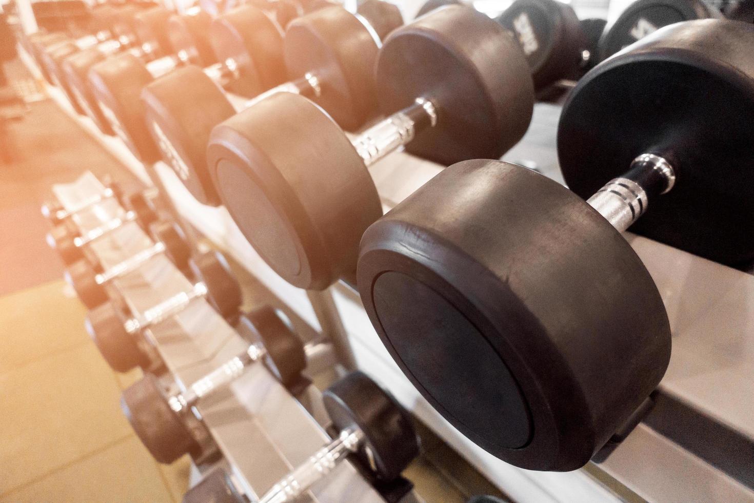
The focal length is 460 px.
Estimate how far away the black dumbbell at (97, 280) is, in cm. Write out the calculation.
Edges: (70, 285), (188, 241)
Actual span ≈ 35.7 cm
Span in pixels = √((188 - 70)² + (285 - 241)²) = 126 px
Depth = focal length · actual span / span in pixels = 460 · 35.7 / 126 = 130.3 cm
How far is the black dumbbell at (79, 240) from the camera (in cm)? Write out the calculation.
Edges: (48, 243), (146, 195)
Actual span ≈ 35.2 cm
Span in pixels = √((146 - 48)² + (243 - 195)²) = 109 px
Depth = focal length · actual span / span in pixels = 460 · 35.2 / 109 = 148.6 cm
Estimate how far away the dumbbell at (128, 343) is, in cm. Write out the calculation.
Edges: (97, 349), (234, 277)
Actual span ≈ 36.7 cm
Span in pixels = √((234 - 97)² + (349 - 277)²) = 155 px
Depth = focal length · actual span / span in pixels = 460 · 36.7 / 155 = 108.9 cm
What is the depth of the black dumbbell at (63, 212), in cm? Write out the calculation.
Edges: (42, 214), (112, 181)
Actual span ≈ 27.4 cm
Span in pixels = √((112 - 42)² + (214 - 181)²) = 77 px
Depth = focal length · actual span / span in pixels = 460 · 27.4 / 77 = 163.7 cm
